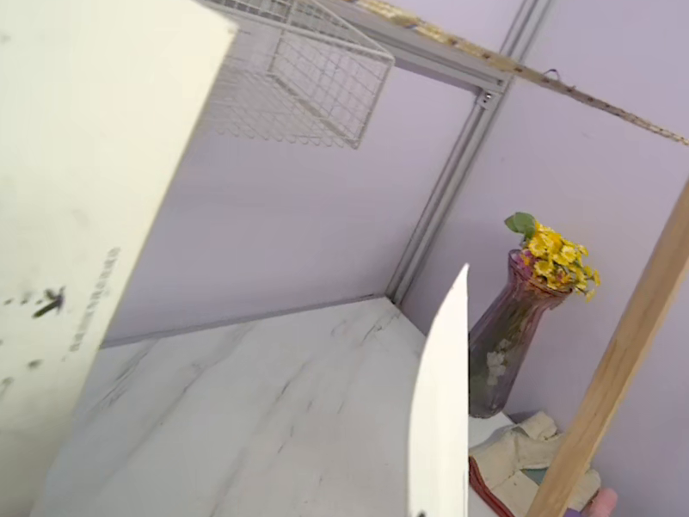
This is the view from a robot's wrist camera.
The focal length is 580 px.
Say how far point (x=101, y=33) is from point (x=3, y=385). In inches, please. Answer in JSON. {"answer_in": 3.1}
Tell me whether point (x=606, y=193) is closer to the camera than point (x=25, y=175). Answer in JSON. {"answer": false}
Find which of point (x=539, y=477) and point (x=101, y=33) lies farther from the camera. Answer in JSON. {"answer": "point (x=539, y=477)"}
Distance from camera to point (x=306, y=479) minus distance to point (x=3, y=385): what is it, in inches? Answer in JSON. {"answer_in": 18.5}
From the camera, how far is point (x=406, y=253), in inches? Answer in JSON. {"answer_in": 38.8}
